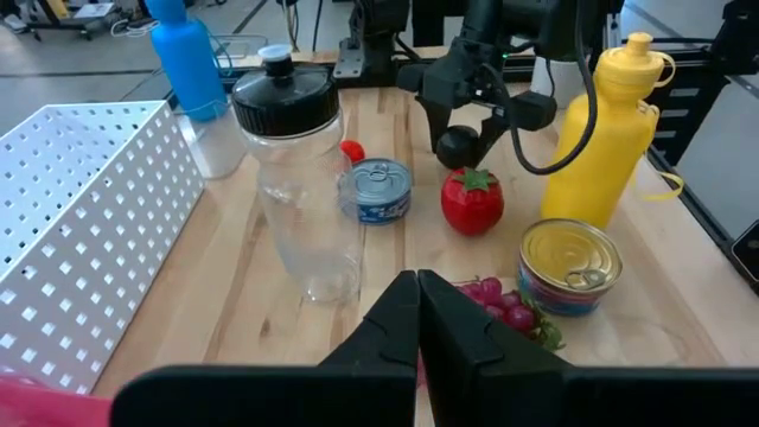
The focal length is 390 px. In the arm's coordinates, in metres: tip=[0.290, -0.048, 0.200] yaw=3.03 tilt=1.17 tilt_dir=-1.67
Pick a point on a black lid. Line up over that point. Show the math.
Black lid: pixel (286, 100)
Going straight down, the gripper lands: below the image
Offset right in the image: about -0.066 m
Offset up in the image: about 0.143 m
Image right, in the arm's axes = (cos(yaw), sin(yaw)) = (cos(3.03), sin(3.03)) = (-0.994, 0.111)
Image up, in the arm's axes = (-sin(yaw), cos(yaw)) = (-0.111, -0.994)
Move = offset right * image right + offset up * image up = -0.066 * (-0.994, 0.111) + 0.143 * (-0.111, -0.994) = (0.050, -0.149) m
Target = tip + move = (0.290, -0.048) + (0.050, -0.149) = (0.340, -0.197) m
Length of the move = sqrt(0.050^2 + (-0.149)^2) = 0.157 m
Lined up before the move (within 0.02 m)? 0.157 >= 0.02, so no
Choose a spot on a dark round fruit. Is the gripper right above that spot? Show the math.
Dark round fruit: pixel (457, 145)
Going straight down, the gripper lands: below the image
Offset right in the image: about 0.073 m
Offset up in the image: about 0.334 m
Image right, in the arm's axes = (cos(yaw), sin(yaw)) = (cos(3.03), sin(3.03)) = (-0.994, 0.111)
Image up, in the arm's axes = (-sin(yaw), cos(yaw)) = (-0.111, -0.994)
Move = offset right * image right + offset up * image up = 0.073 * (-0.994, 0.111) + 0.334 * (-0.111, -0.994) = (-0.110, -0.324) m
Target = tip + move = (0.290, -0.048) + (-0.110, -0.324) = (0.180, -0.372) m
Length of the move = sqrt((-0.110)^2 + (-0.324)^2) = 0.342 m
Lined up (within 0.02 m)? 0.342 >= 0.02, so no
